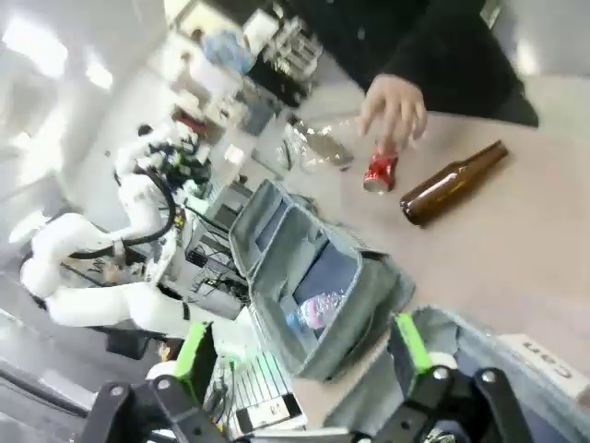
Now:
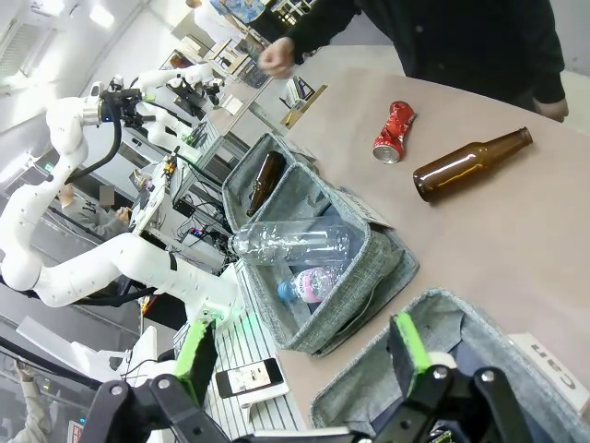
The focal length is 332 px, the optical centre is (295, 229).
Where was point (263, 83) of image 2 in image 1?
[261, 130]
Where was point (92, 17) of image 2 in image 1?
[90, 77]
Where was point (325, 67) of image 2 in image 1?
[321, 108]
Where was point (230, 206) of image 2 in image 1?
[237, 251]
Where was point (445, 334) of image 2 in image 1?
[443, 346]
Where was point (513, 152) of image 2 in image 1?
[491, 166]
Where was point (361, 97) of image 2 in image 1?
[351, 135]
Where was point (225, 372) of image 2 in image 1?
[245, 409]
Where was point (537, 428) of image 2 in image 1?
[543, 424]
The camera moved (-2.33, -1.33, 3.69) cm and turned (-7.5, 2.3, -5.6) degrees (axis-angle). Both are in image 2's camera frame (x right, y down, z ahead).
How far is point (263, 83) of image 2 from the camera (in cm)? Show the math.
In image 1: (261, 130)
Lens distortion: too large to triangulate
Depth ≈ 210.5 cm
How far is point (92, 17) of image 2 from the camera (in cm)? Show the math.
In image 1: (90, 77)
Lens distortion: too large to triangulate
Depth ≈ 296.6 cm
